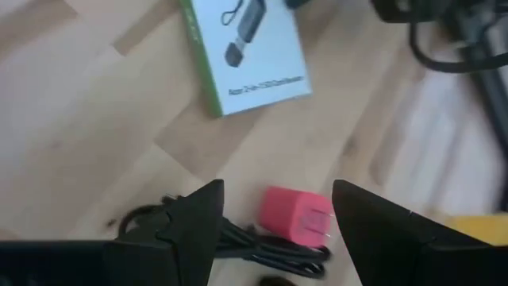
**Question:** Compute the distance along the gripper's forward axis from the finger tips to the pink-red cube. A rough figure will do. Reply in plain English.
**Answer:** The pink-red cube: 4 cm.

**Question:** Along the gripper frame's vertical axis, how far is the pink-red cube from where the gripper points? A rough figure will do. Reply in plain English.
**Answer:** Nudge it 4 cm down.

